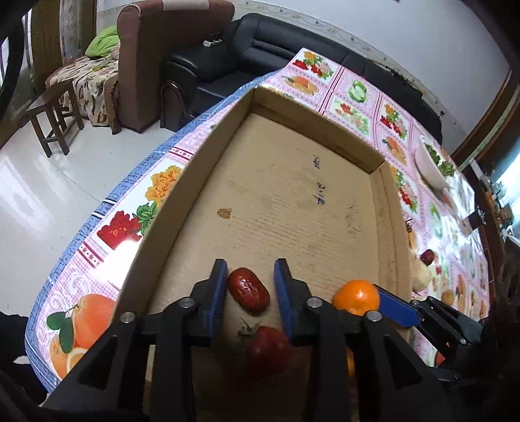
From where the picture was taken, the shallow cardboard box is about eighteen centimetres away.
Of the red date and the red tomato, the more distant from the viewpoint is the red date.
The physical width of the red date comes out to two centimetres.
